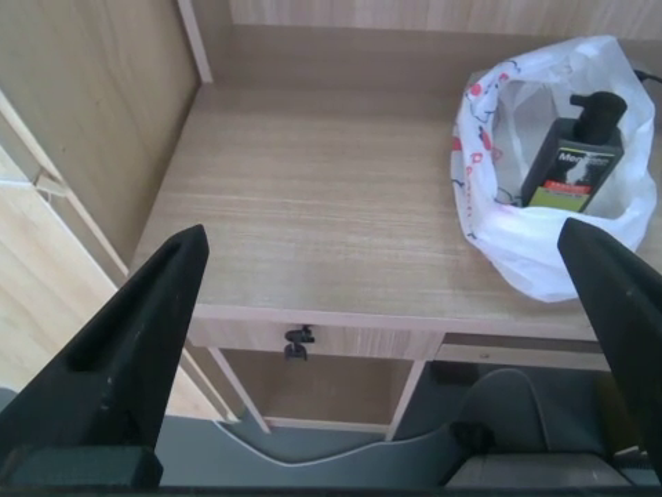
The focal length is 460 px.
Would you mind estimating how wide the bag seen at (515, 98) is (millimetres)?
200 millimetres

